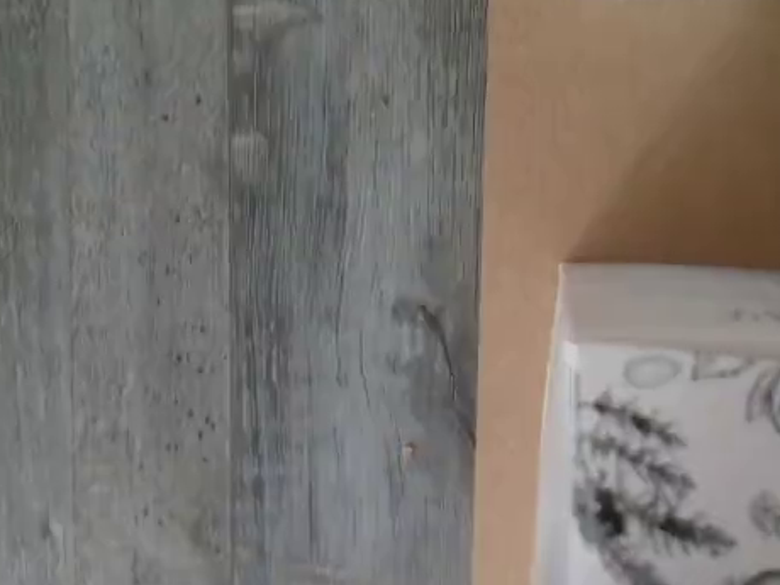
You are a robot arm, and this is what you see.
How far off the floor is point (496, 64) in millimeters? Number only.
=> 70
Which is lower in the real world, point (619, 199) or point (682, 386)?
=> point (619, 199)
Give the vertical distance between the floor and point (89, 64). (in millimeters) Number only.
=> 0
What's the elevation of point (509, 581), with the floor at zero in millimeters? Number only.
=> 74
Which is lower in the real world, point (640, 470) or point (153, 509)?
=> point (153, 509)
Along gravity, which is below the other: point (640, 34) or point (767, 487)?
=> point (640, 34)
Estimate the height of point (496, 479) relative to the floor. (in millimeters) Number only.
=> 72
